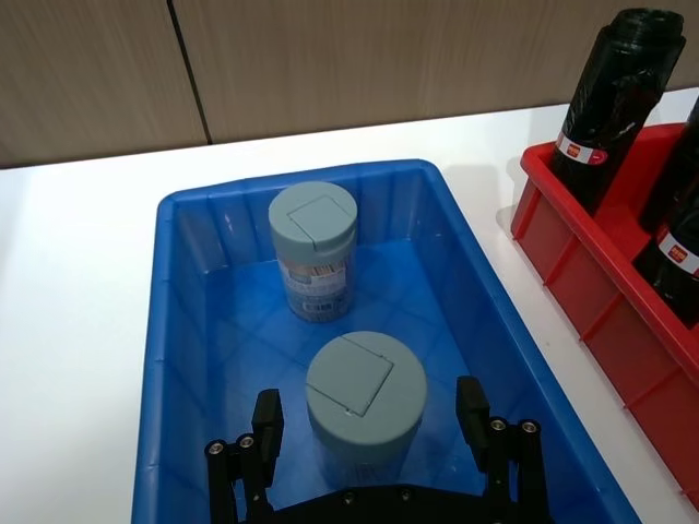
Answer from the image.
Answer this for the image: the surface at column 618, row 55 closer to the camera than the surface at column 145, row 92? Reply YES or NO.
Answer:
YES
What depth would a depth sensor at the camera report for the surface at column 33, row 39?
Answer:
32.2 cm
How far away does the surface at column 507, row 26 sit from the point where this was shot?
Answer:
40.0 cm
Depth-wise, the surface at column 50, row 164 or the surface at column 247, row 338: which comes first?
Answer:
The surface at column 247, row 338
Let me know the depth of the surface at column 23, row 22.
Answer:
31.3 cm
